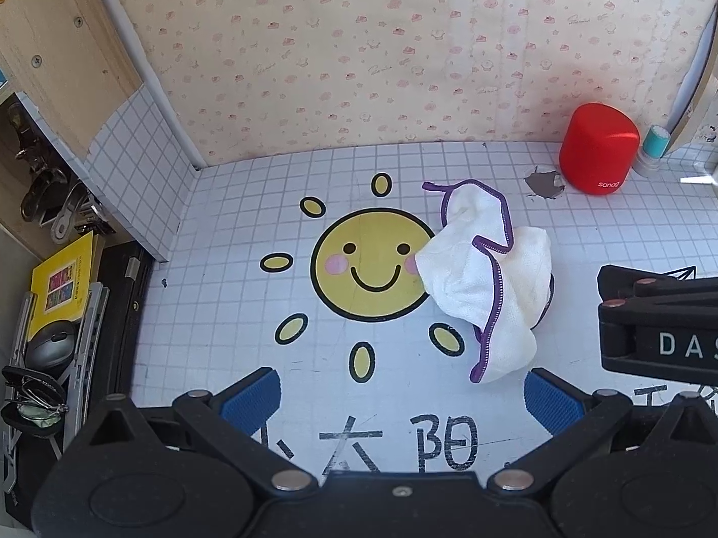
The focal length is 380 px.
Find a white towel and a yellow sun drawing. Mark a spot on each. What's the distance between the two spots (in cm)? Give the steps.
White towel: at (481, 279), depth ≈ 24.0 cm
Yellow sun drawing: at (372, 265), depth ≈ 33.1 cm
Difference in the image plane ≈ 7.8 cm
Depth difference = 33.1 - 24.0 = 9.1 cm
Total distance = sqrt(difference in the image plane^2 + depth difference^2) = sqrt(7.8^2 + 9.1^2) = 12.0 cm
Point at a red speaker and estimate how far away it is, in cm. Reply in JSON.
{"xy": [597, 149], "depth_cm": 30.3}
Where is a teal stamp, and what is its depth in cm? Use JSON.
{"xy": [654, 149], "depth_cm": 33.4}
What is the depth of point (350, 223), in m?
0.354
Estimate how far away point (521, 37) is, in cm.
27.6
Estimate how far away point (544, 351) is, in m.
0.284
